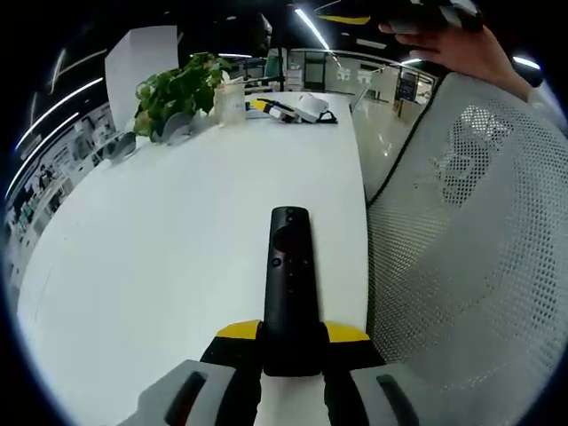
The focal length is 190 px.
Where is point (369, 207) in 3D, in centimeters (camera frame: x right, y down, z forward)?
(9.5, -2.7, 22.4)

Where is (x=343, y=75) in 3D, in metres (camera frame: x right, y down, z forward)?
(1.249, -3.866, 3.450)

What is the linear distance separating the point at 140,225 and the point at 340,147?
36.3cm

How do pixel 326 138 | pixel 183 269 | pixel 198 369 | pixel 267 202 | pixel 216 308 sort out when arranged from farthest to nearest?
pixel 326 138, pixel 267 202, pixel 183 269, pixel 216 308, pixel 198 369

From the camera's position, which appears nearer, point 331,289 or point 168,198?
point 331,289

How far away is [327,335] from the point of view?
0.089 m

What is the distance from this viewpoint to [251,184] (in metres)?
0.243

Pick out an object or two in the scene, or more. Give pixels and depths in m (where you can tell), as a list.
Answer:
- white table (161,231): 0.185 m
- white mesh chair (462,257)
- black remote control (288,280): 0.121 m
- potted plant (177,88): 0.366 m

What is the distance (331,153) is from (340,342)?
301 mm

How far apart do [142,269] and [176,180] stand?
177 mm

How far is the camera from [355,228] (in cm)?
18.6

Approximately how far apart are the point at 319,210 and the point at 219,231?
0.109 m

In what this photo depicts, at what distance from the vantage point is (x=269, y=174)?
0.260m

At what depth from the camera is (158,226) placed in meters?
0.190

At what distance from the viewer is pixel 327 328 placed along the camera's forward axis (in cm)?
9.2

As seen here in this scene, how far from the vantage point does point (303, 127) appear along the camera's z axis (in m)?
0.426

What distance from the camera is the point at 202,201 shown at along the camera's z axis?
8.65 inches

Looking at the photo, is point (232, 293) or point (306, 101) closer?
point (232, 293)
